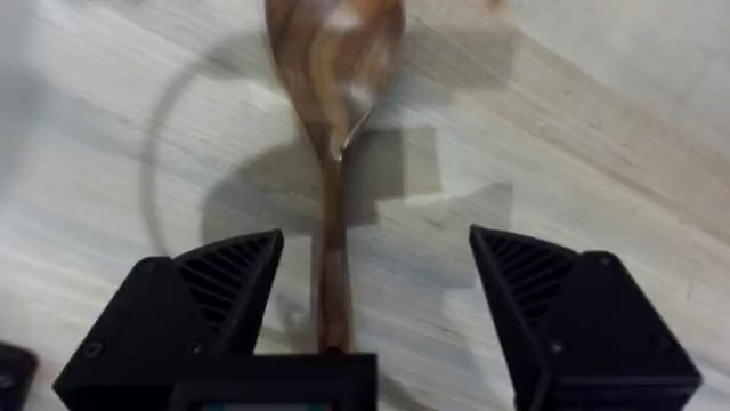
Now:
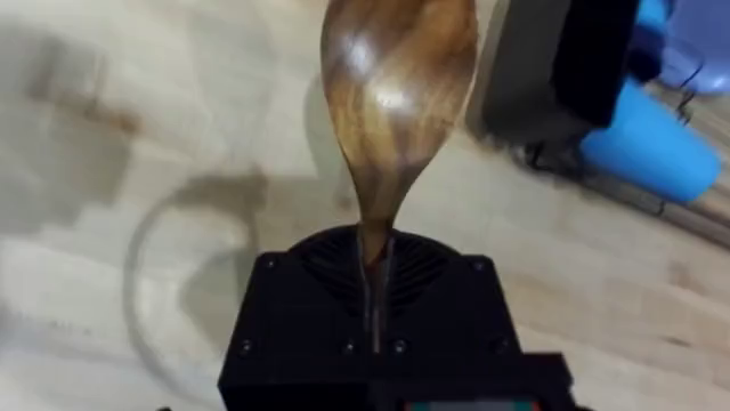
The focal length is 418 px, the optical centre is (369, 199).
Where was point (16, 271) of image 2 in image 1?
[25, 20]
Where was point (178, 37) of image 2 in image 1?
out of view
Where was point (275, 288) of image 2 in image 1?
on the gripper
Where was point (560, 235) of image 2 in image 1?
out of view
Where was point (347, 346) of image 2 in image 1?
on the gripper
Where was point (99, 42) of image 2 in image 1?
out of view
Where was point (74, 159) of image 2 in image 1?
out of view
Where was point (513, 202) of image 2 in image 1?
out of view
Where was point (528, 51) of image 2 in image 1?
out of view
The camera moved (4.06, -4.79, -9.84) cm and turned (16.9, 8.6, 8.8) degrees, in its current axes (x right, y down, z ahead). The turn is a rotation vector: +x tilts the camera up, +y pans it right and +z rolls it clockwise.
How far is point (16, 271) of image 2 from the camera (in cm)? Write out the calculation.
In image 1: (25, 20)
Lens distortion: small
Without the rotation = (25, 20) rotated by (-16.9, -8.6, -8.8) degrees = (-84, 199)
Shift in x = -84 − 16 = -100 px
Pixels from centre = -84 − 369 = -453 px
Depth = (focal length × move right − pixels from centre × move ahead) / shift = (418 × 4.06 − (-453) × (-9.84)) / (-100) = (1697.08 − 4457.52) / (-100) = -2760.44 / (-100) = 27.6 cm
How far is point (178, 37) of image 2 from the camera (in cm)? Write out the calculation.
In image 1: out of view, so can't triangulate
Depth ≈ 31.1 cm
